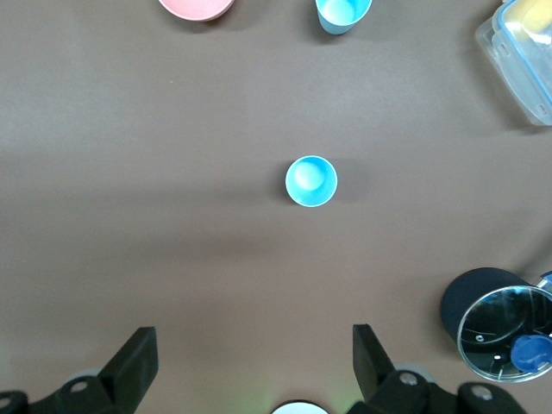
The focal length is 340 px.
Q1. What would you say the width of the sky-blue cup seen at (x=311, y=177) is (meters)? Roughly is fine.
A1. 0.08 m

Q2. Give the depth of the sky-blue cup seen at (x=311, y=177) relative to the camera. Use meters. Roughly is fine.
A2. 0.55 m

